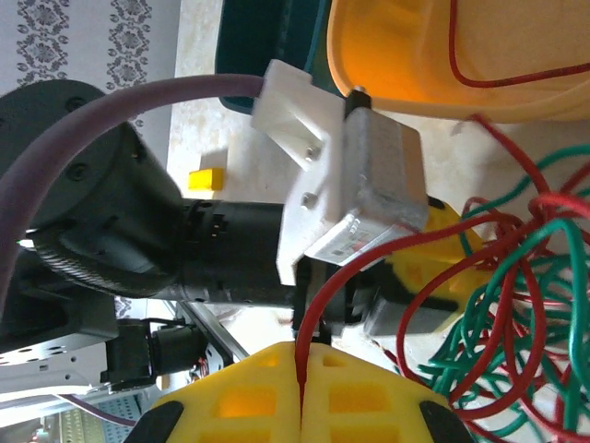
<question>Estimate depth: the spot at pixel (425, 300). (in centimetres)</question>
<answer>15.8</answer>
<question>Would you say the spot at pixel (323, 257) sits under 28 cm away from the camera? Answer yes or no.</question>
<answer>Yes</answer>
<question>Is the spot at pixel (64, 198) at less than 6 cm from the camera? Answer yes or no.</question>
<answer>No</answer>
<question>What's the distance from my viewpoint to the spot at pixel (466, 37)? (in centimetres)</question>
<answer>20.9</answer>
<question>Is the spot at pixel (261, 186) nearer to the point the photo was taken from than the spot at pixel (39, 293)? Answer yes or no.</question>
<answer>No</answer>
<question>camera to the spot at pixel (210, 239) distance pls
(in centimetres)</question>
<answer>17.3</answer>
